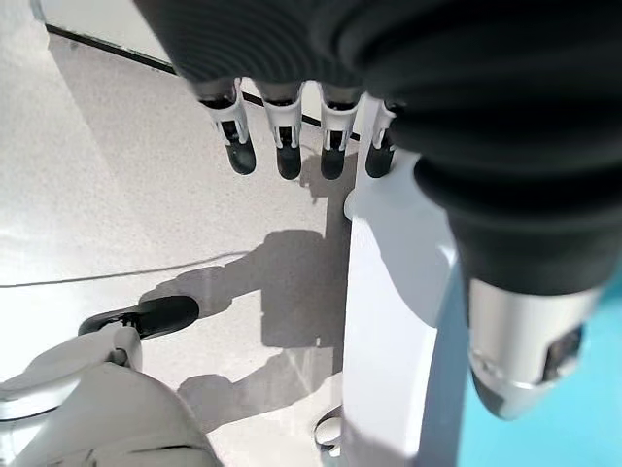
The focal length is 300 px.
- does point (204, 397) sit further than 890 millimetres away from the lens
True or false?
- false
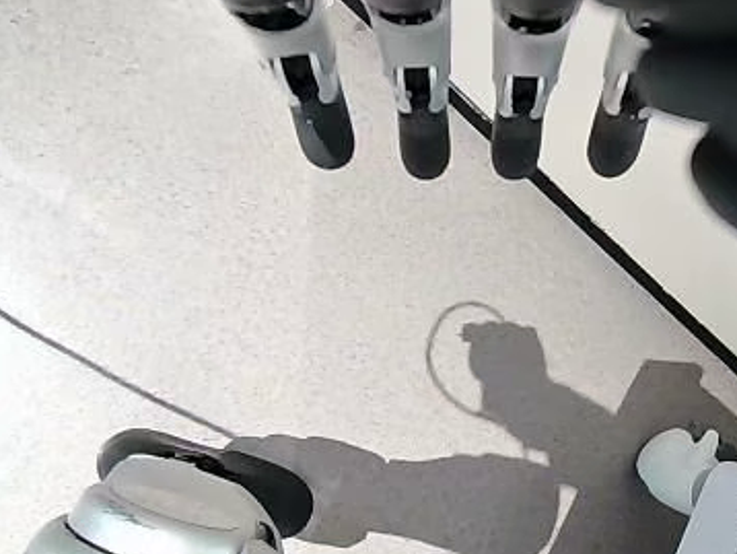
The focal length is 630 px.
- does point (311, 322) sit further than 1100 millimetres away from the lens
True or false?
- false
